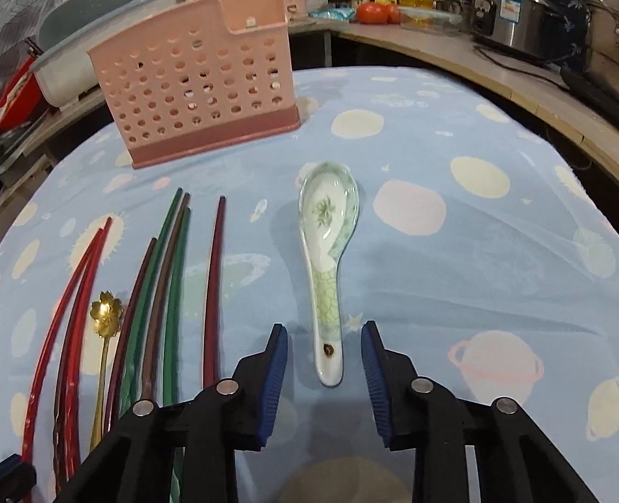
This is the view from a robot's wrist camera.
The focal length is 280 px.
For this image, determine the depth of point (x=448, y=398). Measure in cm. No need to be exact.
about 7 cm
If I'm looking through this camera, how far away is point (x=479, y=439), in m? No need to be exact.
about 0.06 m
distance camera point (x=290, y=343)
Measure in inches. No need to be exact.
about 5 in
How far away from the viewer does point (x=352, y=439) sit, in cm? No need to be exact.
about 9 cm
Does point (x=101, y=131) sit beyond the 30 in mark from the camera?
no
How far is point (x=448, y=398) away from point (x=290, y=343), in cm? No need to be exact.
about 8 cm
